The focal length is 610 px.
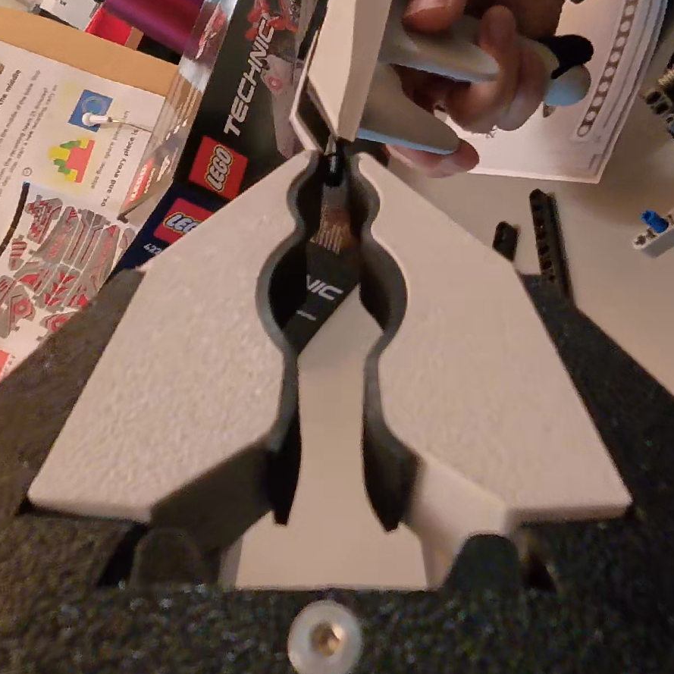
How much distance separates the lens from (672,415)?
0.078 metres

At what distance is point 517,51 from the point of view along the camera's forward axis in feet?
0.710

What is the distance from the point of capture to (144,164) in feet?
1.255

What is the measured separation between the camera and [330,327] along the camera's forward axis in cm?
41.2

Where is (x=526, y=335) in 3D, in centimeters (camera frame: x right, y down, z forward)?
(2.6, -0.1, 8.7)

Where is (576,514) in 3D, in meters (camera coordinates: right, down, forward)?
(0.025, 0.017, 0.069)

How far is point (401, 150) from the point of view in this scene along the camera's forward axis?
0.236 meters

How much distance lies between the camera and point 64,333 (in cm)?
8.6

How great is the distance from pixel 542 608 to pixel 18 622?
46 millimetres

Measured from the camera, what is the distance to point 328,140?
15.3 centimetres

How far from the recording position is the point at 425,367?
0.083 m

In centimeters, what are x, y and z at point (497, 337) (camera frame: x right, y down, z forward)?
(2.2, -0.1, 8.7)

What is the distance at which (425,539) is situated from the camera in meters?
0.080

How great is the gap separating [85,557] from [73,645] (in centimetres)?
1.0
